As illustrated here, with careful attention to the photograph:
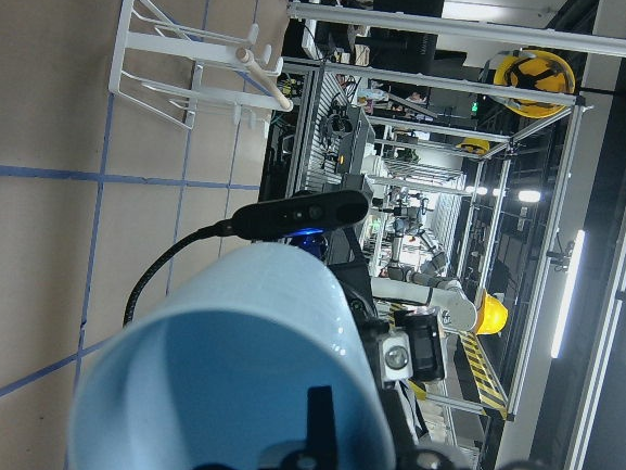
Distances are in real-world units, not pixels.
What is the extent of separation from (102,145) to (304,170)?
1302 millimetres

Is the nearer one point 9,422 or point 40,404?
point 9,422

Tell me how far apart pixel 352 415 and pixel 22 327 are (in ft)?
1.762

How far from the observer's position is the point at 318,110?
75.17 inches

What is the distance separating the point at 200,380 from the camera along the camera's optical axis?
174 mm

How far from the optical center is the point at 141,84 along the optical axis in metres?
0.693

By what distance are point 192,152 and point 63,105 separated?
0.343 metres

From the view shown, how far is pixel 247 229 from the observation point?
1.036ft

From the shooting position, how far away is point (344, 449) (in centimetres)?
12.2

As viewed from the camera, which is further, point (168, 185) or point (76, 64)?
point (168, 185)

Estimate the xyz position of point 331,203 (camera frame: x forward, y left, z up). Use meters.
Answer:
(0.309, -0.011, 0.019)

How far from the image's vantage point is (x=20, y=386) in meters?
0.570

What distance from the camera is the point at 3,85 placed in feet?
1.545

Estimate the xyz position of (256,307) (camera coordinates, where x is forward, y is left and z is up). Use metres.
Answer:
(0.117, 0.013, -0.017)

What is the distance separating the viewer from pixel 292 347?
0.183 metres

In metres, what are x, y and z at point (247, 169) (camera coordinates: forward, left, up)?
(1.212, 0.157, 0.157)

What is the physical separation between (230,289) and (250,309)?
13mm

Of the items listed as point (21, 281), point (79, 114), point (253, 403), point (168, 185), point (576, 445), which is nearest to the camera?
point (253, 403)

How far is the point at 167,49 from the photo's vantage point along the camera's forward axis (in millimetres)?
624

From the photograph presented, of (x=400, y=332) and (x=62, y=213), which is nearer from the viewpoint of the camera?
(x=400, y=332)

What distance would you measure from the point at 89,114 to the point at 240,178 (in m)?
0.571

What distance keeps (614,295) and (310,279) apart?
4.199 ft

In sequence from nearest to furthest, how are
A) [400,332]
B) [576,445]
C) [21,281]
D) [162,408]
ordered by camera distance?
[162,408]
[400,332]
[21,281]
[576,445]
